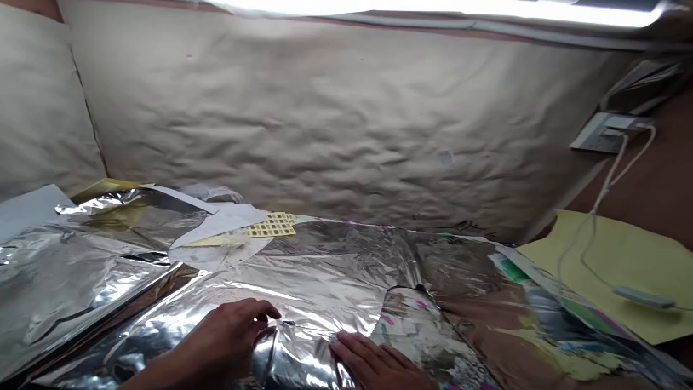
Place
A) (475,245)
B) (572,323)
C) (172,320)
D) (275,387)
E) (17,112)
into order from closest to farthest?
(275,387)
(172,320)
(17,112)
(572,323)
(475,245)

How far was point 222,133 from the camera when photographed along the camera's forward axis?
2.008 ft

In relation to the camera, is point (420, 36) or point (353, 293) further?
point (420, 36)

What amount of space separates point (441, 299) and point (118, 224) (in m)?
0.730

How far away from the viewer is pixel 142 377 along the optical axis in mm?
200

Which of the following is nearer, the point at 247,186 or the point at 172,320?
the point at 172,320

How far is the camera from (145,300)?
326 mm

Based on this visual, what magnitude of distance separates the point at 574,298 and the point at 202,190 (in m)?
0.856

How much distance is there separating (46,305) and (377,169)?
703 millimetres

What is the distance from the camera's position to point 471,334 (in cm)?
44.4

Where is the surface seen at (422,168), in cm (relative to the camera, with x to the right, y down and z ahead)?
(17.1, -7.8, 69.8)

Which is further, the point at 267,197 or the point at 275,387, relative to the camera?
the point at 267,197

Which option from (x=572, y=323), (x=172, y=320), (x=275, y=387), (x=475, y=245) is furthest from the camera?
(x=475, y=245)

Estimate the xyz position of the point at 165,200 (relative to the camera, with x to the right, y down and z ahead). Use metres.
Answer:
(-0.475, 0.017, 0.626)

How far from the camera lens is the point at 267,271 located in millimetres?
473

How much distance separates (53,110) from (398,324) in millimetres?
859

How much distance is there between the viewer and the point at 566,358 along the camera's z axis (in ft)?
1.483

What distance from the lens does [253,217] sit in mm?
674

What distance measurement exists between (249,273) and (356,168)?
40.8 centimetres

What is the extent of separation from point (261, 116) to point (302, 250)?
41.1cm

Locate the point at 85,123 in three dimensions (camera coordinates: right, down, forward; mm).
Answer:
(-613, -230, 545)

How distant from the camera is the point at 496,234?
831 millimetres

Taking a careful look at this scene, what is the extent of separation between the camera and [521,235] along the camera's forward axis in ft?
2.742
